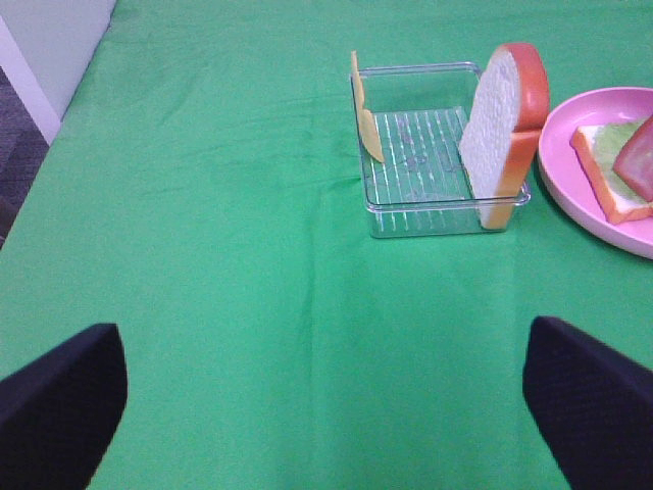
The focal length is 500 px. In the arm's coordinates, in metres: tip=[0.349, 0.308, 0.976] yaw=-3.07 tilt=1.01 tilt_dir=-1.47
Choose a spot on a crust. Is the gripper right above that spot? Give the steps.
Crust: pixel (615, 216)
Where the gripper would land: below the image
Offset right in the image ≈ 0.245 m
Offset up in the image ≈ 0.220 m
Image right, in the arm's axes = (cos(yaw), sin(yaw)) = (cos(-3.07), sin(-3.07)) = (-0.997, -0.072)
Image up, in the arm's axes = (-sin(yaw), cos(yaw)) = (0.072, -0.997)
Move = offset right * image right + offset up * image up = 0.245 * (-0.997, -0.072) + 0.220 * (0.072, -0.997) = (-0.228, -0.237) m
New position = tip + move = (0.349, 0.308) + (-0.228, -0.237) = (0.121, 0.071) m
Length of the move = sqrt((-0.228)^2 + (-0.237)^2) = 0.329 m
Lined up (within 0.02 m)? 0.329 >= 0.02, so no
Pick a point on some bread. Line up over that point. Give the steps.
Bread: pixel (597, 145)
Where the gripper would land: below the image
Offset right in the image ≈ 0.251 m
Offset up in the image ≈ 0.297 m
Image right, in the arm's axes = (cos(yaw), sin(yaw)) = (cos(-3.07), sin(-3.07)) = (-0.997, -0.072)
Image up, in the arm's axes = (-sin(yaw), cos(yaw)) = (0.072, -0.997)
Move = offset right * image right + offset up * image up = 0.251 * (-0.997, -0.072) + 0.297 * (0.072, -0.997) = (-0.229, -0.314) m
New position = tip + move = (0.349, 0.308) + (-0.229, -0.314) = (0.120, -0.006) m
Length of the move = sqrt((-0.229)^2 + (-0.314)^2) = 0.389 m
Lined up to begin with (within 0.02 m)? 0.389 >= 0.02, so no
